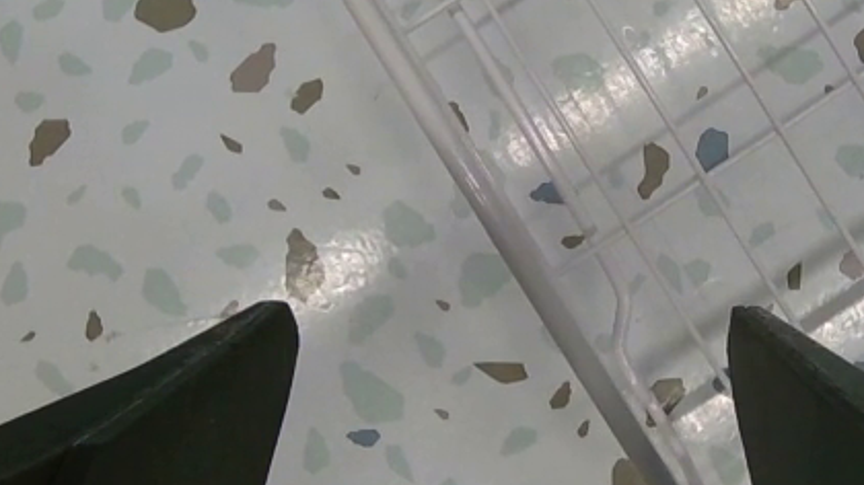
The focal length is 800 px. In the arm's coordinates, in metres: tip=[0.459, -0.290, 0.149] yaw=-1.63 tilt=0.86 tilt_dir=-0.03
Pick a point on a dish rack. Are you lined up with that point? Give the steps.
Dish rack: pixel (661, 38)
Going straight down, the gripper lands at: (536, 267)
Error right in the picture ≈ 0.043 m
Error up in the picture ≈ 0.081 m
Picture right, in the arm's axes = (cos(yaw), sin(yaw)) = (cos(-1.63), sin(-1.63)) = (-0.059, -0.998)
Picture up, in the arm's axes = (-sin(yaw), cos(yaw)) = (0.998, -0.059)
Move = error right × picture right + error up × picture up = 0.043 × (-0.059, -0.998) + 0.081 × (0.998, -0.059) = (0.078, -0.048) m
New position = tip + move = (0.459, -0.290) + (0.078, -0.048) = (0.537, -0.338) m
Length of the move = √(0.078² + (-0.048)²) = 0.092 m
Lined up (within 0.02 m)? 0.092 ≥ 0.02, so no
